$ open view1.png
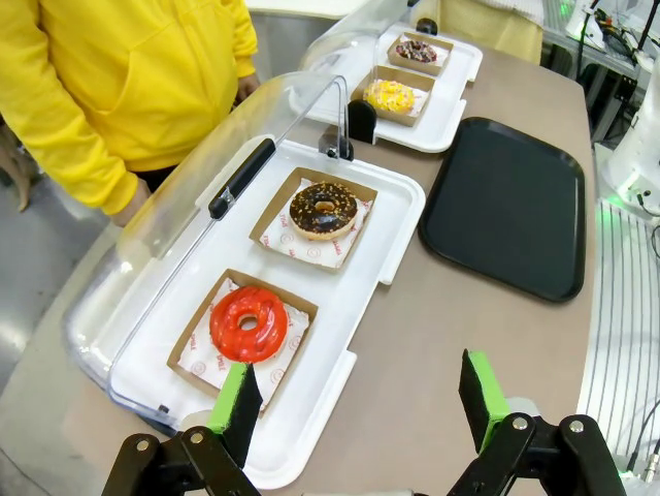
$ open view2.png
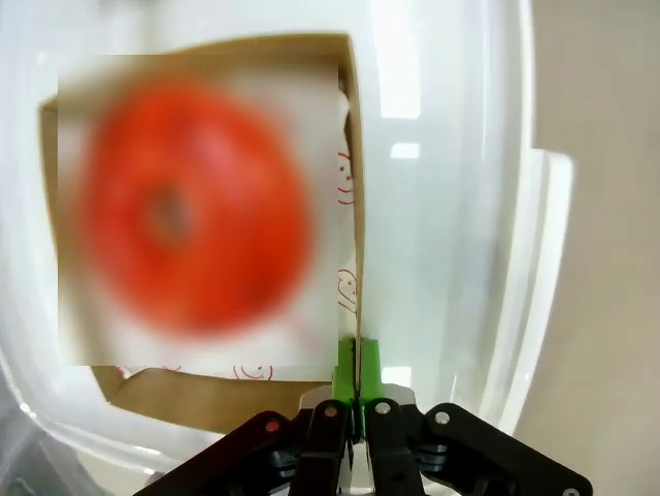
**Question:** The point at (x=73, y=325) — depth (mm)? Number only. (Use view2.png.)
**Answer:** 128

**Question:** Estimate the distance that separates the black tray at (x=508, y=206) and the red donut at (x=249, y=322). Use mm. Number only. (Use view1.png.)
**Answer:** 425

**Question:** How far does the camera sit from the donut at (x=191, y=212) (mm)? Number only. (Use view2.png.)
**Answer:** 114

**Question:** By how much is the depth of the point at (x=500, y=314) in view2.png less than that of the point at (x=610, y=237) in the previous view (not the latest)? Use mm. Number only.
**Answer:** 536

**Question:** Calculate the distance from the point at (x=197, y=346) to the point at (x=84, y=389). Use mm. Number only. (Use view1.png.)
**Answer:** 185

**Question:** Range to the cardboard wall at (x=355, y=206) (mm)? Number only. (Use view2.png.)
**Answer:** 132

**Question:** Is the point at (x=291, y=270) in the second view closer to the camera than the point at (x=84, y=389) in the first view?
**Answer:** yes

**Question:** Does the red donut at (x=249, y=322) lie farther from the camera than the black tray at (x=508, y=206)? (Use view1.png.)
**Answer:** no

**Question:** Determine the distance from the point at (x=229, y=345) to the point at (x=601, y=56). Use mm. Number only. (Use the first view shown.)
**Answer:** 1631

